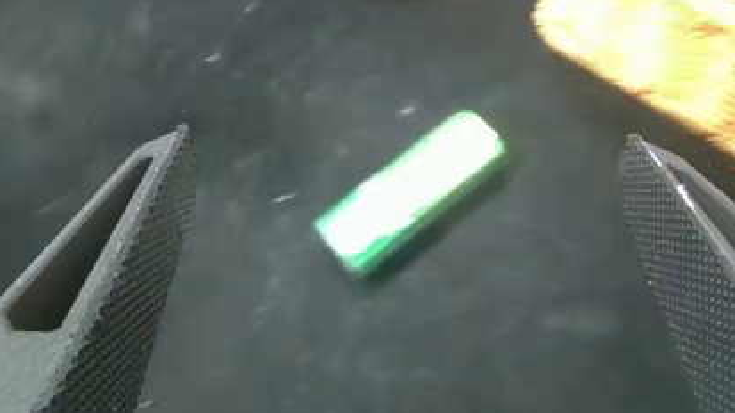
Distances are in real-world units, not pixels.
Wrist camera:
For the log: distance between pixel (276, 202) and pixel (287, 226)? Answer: 0.6 in
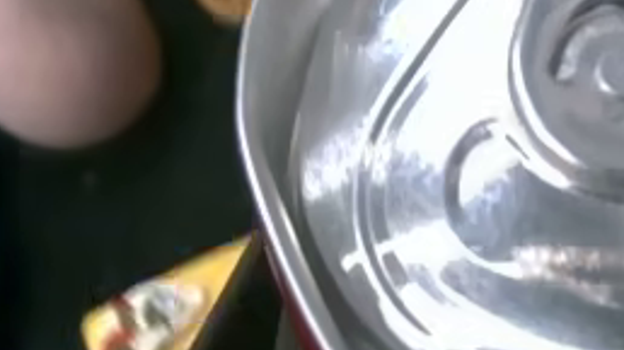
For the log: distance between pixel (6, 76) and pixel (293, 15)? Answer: 8.7 in
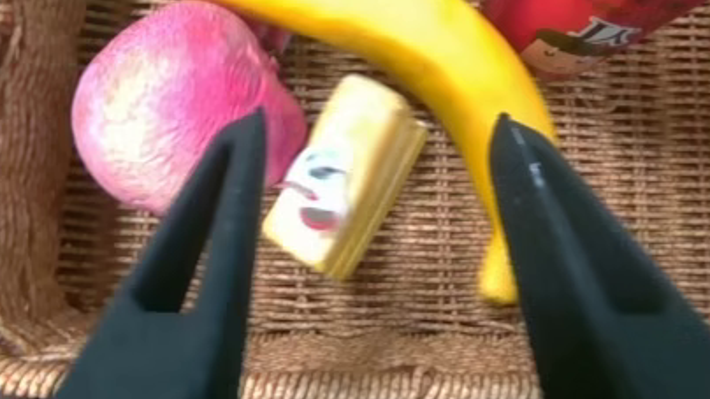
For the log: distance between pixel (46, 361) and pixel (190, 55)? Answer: 3.7 in
